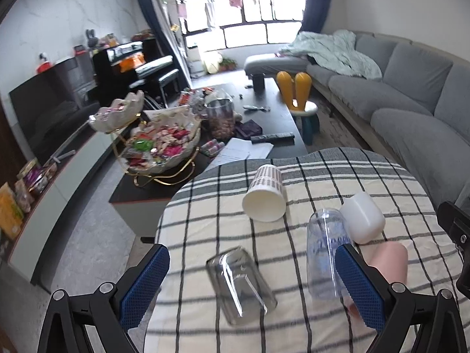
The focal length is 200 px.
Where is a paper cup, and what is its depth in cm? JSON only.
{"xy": [266, 195], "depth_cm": 32.5}
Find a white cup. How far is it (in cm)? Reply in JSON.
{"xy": [364, 216], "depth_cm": 28.1}
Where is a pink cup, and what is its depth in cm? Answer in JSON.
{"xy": [389, 264], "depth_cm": 20.9}
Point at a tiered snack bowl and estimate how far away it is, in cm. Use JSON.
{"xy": [156, 149], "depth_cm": 59.9}
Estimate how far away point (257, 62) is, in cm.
215.6
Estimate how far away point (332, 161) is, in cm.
46.3
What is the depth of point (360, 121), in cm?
114.6
